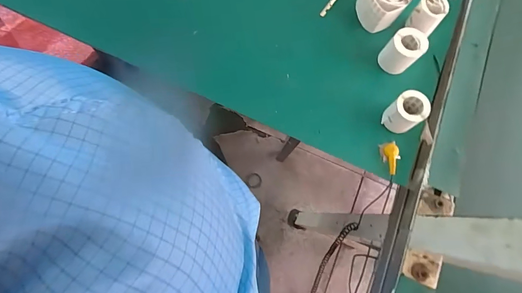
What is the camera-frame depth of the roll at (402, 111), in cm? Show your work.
Edges: (424, 94), (389, 131)
Physical size across the view ~ 6.4 cm
Size in the image = sqrt((424 - 389)**2 + (131 - 94)**2) = 51 px
Focal length ~ 320 px
Depth = focal length * physical size / size in the image = 320 * 6.4 / 51 = 40.2 cm
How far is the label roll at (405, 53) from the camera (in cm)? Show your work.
Edges: (420, 31), (385, 72)
Physical size across the view ~ 7.2 cm
Size in the image = sqrt((420 - 385)**2 + (72 - 31)**2) = 54 px
Depth = focal length * physical size / size in the image = 320 * 7.2 / 54 = 42.7 cm
